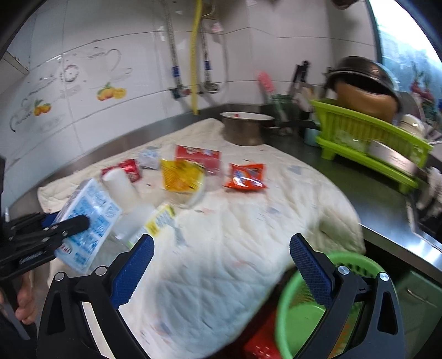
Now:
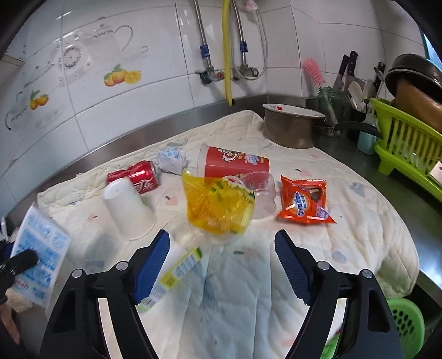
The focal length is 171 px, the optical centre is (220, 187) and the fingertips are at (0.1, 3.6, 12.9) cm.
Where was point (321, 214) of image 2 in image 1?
[256, 183]
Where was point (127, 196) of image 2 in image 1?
[121, 179]
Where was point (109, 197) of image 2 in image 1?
[108, 179]
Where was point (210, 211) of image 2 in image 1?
[178, 180]
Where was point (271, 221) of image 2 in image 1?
[222, 192]
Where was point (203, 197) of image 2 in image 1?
[174, 173]
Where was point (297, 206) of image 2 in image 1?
[238, 178]
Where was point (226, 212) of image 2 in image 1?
[188, 179]
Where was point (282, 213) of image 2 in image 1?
[227, 184]
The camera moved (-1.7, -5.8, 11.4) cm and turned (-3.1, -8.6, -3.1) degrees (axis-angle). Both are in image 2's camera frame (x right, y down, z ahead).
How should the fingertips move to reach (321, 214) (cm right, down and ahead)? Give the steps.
In image 1: (256, 183)
Lens distortion: too large to triangulate
Depth ≈ 20.3 cm
Right of the camera ≈ 14.0 cm
Down from the camera ≈ 3.7 cm
From the fingertips = (right, down, depth) − fingertips = (14.0, 3.7, 20.3) − (0.1, 3.6, 12.9) = (13.9, 0.1, 7.4) cm
Between the fingers? no
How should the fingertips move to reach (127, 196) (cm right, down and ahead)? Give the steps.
In image 1: (121, 179)
Lens distortion: too large to triangulate
Depth ≈ 22.0 cm
Right of the camera ≈ -13.5 cm
Down from the camera ≈ 1.3 cm
From the fingertips = (right, down, depth) − fingertips = (-13.5, 1.3, 22.0) − (0.1, 3.6, 12.9) = (-13.6, -2.3, 9.1) cm
Between the fingers? no
